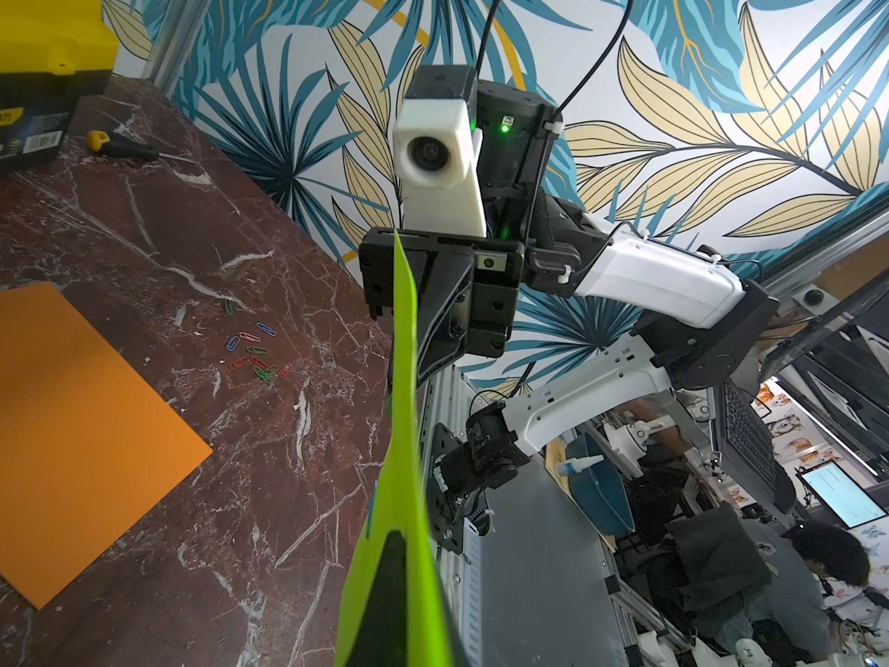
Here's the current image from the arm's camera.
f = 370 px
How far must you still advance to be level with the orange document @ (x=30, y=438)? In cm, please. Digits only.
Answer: 15
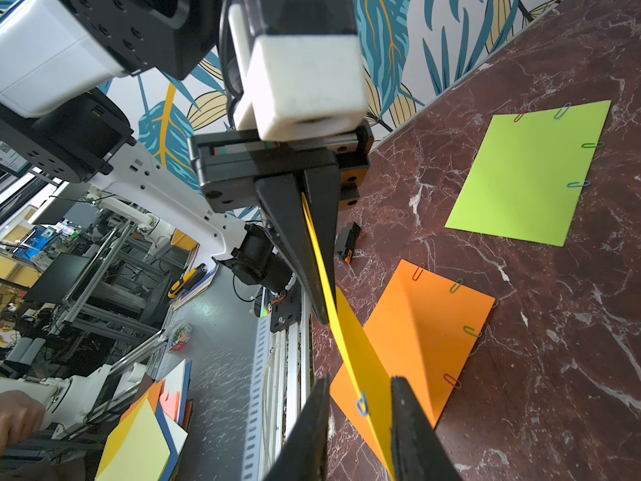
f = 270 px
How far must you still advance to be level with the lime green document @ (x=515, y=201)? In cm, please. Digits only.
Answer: 28
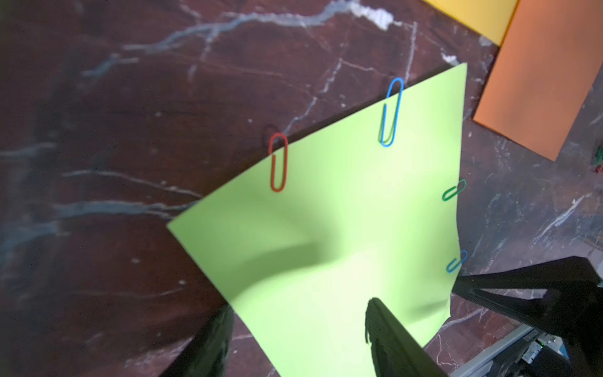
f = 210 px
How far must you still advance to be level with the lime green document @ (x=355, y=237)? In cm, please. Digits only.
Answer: 3
